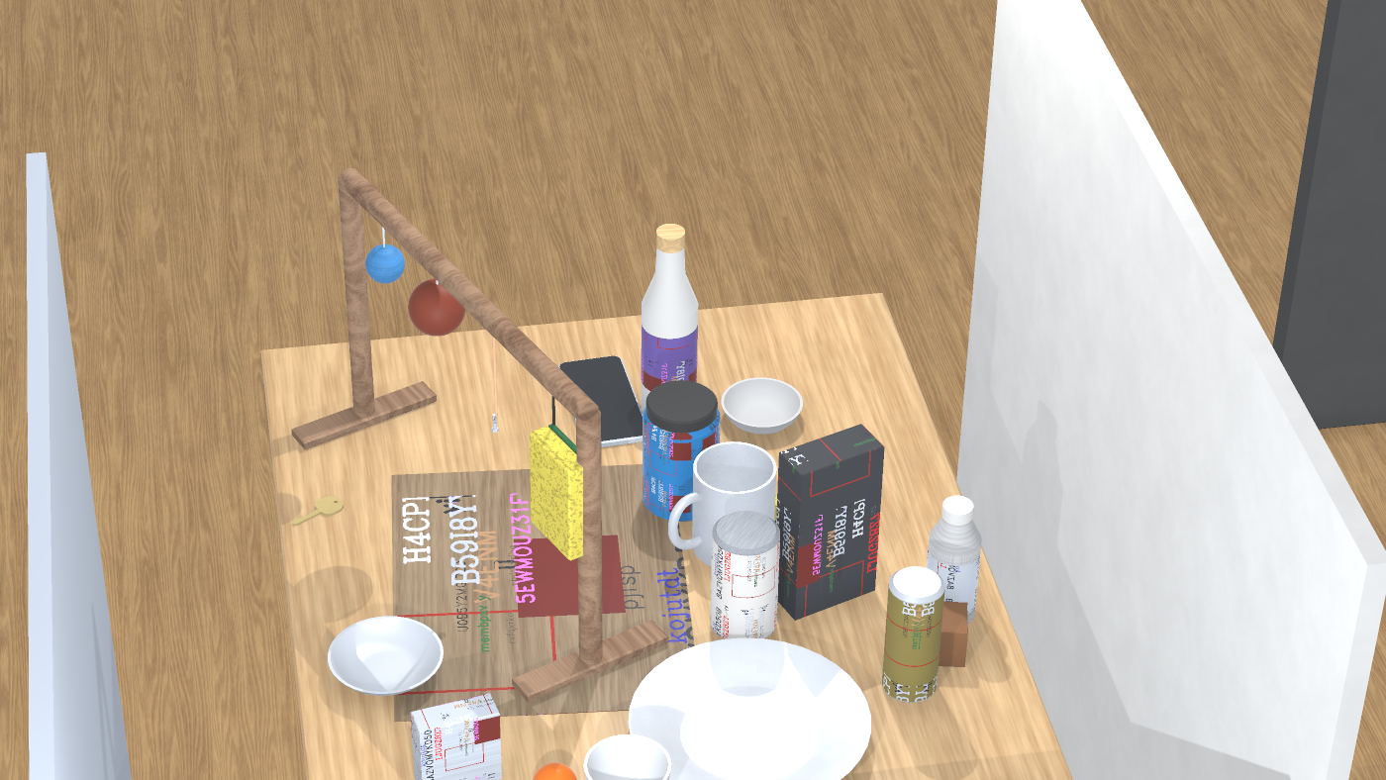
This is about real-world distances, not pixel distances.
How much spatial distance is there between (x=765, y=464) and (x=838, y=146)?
2.388 metres

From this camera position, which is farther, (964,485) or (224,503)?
(224,503)

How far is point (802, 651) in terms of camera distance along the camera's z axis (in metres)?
2.937

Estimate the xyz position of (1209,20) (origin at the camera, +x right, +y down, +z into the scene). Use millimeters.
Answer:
(982, -704, 5761)

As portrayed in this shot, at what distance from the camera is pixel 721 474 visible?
3090 millimetres

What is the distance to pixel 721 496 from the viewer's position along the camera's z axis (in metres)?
3.010

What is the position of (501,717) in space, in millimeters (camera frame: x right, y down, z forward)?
(-183, 312, 2890)

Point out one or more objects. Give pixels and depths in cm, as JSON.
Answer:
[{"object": "jar", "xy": [675, 442], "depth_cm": 305.6}, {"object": "bottle", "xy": [668, 317], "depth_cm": 317.1}]

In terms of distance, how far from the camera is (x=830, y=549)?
2.974 m

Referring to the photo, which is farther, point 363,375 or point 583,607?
point 363,375

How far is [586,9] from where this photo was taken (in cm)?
576.2

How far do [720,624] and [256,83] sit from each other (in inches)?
110.41

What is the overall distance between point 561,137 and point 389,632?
253.1 cm

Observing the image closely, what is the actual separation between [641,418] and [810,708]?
1.568 feet

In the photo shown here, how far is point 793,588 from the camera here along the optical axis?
2.986 m

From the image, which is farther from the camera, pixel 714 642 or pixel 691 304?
pixel 691 304

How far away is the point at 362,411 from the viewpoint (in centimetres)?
323.4

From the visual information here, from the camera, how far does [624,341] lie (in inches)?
132.88
